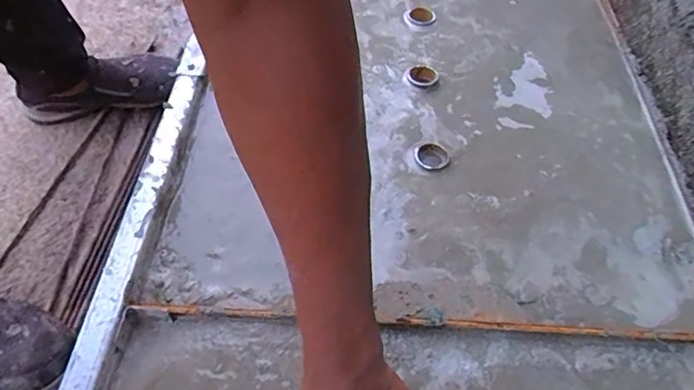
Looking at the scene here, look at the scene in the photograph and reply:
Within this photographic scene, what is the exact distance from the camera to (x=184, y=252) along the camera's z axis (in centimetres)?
51.9

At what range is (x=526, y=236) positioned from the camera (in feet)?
1.802

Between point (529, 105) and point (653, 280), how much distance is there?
0.897ft

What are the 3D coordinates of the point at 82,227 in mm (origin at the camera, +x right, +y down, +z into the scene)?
(-376, 45, 709)

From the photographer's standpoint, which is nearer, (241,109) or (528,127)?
(241,109)

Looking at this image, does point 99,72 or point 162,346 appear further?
point 99,72

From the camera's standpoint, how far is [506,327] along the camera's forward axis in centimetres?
47.4

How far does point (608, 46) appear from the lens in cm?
75.6

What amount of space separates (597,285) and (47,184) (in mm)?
759

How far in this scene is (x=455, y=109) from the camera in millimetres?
663

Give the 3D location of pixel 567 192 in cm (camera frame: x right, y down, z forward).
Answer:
(26.1, -0.3, 58.8)

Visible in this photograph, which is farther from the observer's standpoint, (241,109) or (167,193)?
(167,193)

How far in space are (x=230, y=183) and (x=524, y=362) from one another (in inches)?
14.37

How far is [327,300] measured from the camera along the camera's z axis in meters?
0.325

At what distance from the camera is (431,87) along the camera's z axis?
2.234ft

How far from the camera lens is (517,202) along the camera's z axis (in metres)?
0.576

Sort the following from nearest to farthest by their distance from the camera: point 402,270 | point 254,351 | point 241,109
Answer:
1. point 241,109
2. point 254,351
3. point 402,270

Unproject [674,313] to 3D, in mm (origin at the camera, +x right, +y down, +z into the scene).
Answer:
(334, 120, 507)

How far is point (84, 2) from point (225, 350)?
2.844 ft

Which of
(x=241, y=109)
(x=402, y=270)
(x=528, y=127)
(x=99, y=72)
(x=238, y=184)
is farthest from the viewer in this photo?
(x=99, y=72)

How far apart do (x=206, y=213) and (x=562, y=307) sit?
0.390 metres

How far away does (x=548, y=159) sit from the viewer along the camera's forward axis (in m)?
0.626

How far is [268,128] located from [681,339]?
460 mm
